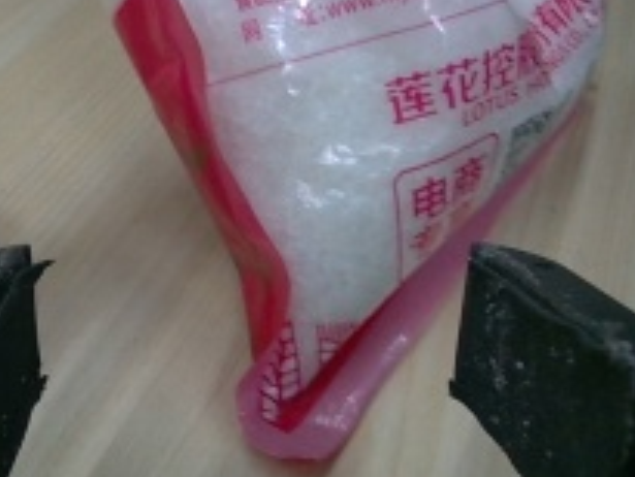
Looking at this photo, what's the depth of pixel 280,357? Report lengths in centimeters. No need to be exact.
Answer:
Pixel 280,357 sits about 13 centimeters away.
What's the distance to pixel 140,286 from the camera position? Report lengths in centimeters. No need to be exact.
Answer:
15 centimeters, roughly.
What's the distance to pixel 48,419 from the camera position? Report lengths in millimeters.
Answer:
It's roughly 124 millimeters from the lens.
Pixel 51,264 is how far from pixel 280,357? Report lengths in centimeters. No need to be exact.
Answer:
roughly 6 centimeters
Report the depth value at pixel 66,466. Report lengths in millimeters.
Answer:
119 millimeters or so.
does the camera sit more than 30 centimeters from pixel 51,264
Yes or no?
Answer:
no
